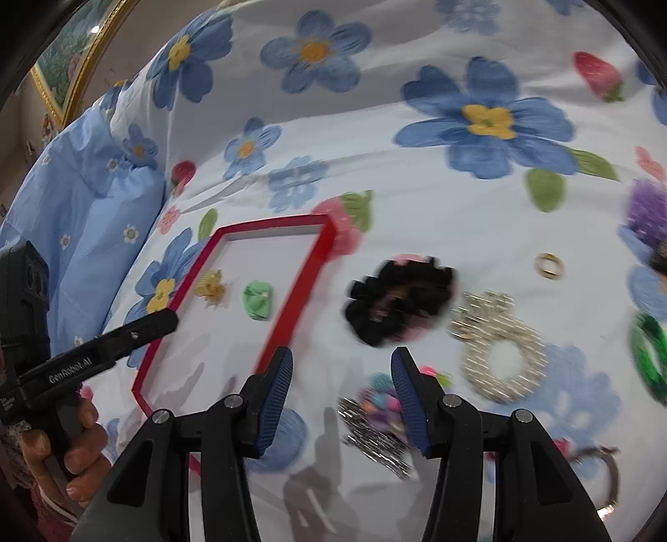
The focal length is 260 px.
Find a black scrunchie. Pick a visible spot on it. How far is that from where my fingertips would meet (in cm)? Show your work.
Where the fingertips would meet: pixel (341, 356), depth ≈ 12.9 cm
Black scrunchie: pixel (427, 281), depth ≈ 18.2 cm
Ahead = object depth - fingertip depth = 18.2 - 12.9 = 5.3 cm
Right of the fingertips ≈ 6.4 cm
Down from the fingertips ≈ -4.0 cm
Total distance = √(ahead² + right² + down²) = √(5.3² + 6.4² + (-4.0)²) = 9.2 cm
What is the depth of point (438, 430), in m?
0.067
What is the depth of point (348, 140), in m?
0.348
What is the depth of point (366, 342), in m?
0.193
